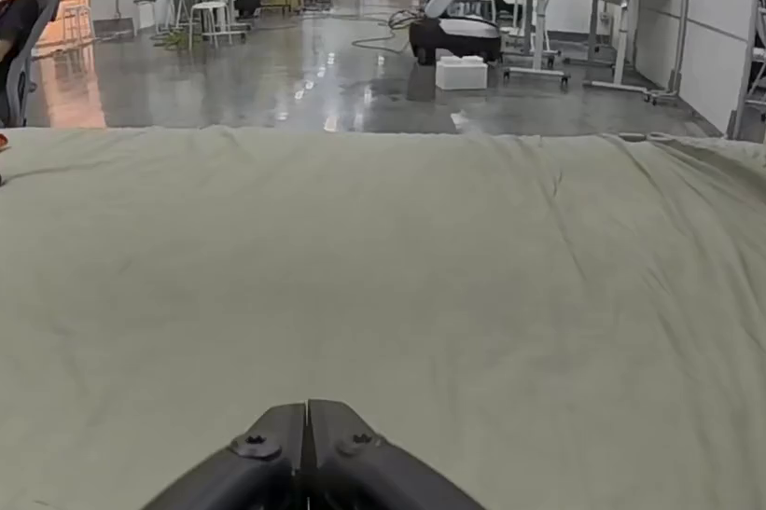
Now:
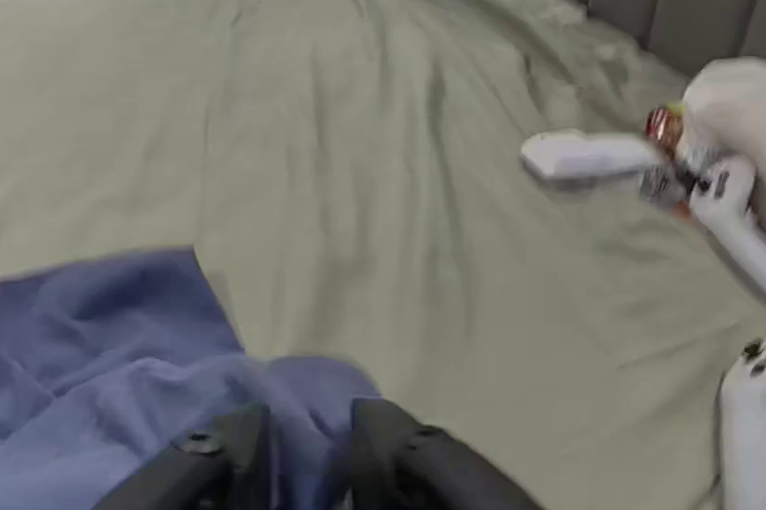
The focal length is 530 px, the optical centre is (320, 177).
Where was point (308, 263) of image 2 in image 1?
[713, 413]
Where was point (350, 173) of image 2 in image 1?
[714, 340]
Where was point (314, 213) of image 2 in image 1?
[702, 373]
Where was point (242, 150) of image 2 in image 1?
[627, 319]
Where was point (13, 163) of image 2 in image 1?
[431, 319]
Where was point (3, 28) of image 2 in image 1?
[326, 170]
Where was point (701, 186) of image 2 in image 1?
out of view
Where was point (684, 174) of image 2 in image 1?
out of view
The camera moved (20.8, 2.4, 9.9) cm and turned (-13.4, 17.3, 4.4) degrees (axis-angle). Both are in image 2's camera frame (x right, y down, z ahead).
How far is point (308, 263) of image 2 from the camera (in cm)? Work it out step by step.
Same point in image 1: (713, 413)
Lens distortion: too large to triangulate
Estimated depth ≈ 31.5 cm
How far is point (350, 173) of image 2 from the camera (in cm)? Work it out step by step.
Same point in image 1: (714, 340)
Lens distortion: too large to triangulate
Estimated depth ≈ 39.0 cm
